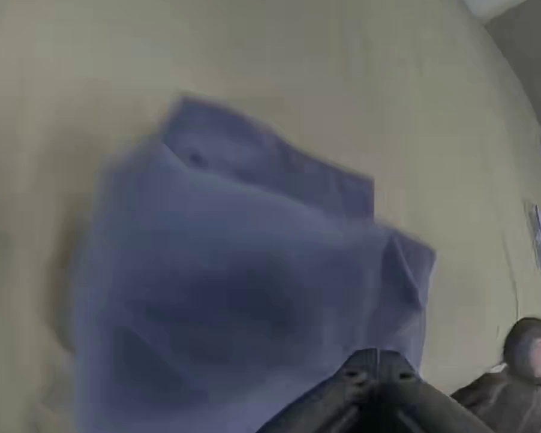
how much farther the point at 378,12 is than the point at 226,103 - 7 inches
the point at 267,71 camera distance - 10 inches
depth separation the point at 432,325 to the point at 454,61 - 11 inches
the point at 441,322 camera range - 11 inches
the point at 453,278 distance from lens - 12 inches
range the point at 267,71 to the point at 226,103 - 2 inches
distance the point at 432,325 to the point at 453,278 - 3 inches
